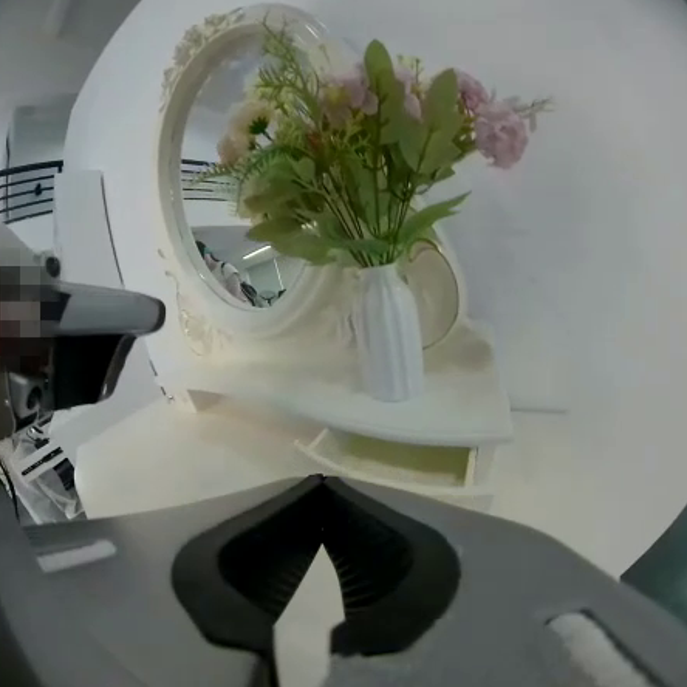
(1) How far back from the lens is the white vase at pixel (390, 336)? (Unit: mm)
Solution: 194 millimeters
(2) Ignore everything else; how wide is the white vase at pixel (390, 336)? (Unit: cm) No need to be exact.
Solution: 6 centimeters
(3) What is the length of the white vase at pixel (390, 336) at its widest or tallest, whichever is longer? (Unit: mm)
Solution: 123 millimeters
